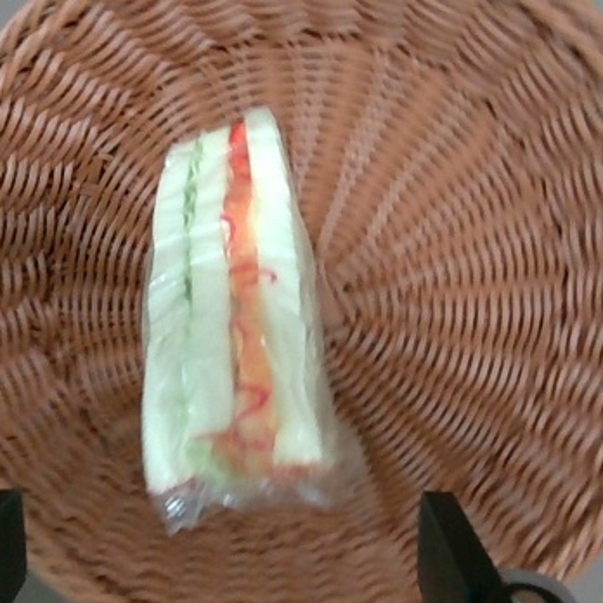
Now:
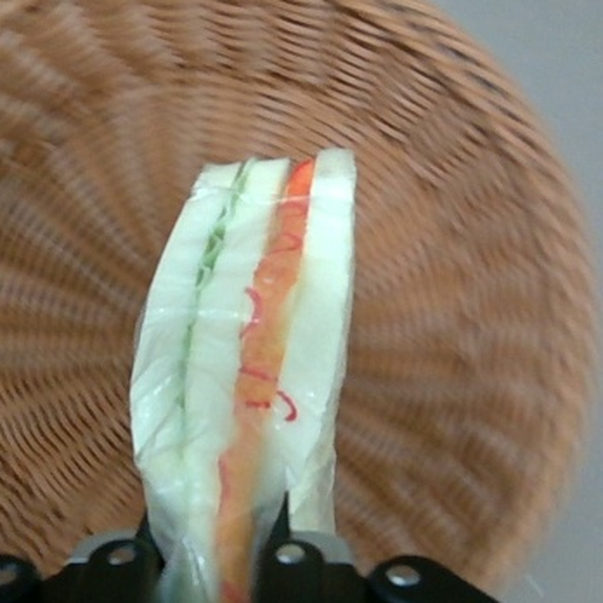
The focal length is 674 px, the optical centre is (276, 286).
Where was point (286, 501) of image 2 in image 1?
moved
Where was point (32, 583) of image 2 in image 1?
on the gripper
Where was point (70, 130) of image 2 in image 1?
[121, 136]
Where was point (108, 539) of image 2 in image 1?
on the gripper
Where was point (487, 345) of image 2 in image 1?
[580, 239]
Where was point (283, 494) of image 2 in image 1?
moved
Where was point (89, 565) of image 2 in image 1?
on the gripper
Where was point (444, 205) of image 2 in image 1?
[502, 113]
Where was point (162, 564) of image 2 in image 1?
on the gripper
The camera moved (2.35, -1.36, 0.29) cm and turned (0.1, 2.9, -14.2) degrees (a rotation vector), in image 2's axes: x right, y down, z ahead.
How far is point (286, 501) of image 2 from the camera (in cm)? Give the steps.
Match in image 1: it moved, so can't triangulate
Depth by eye ≈ 13.6 cm
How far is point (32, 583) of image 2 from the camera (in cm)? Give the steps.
Match in image 1: it moves with the camera, so can't triangulate
Depth by eye ≈ 11.2 cm
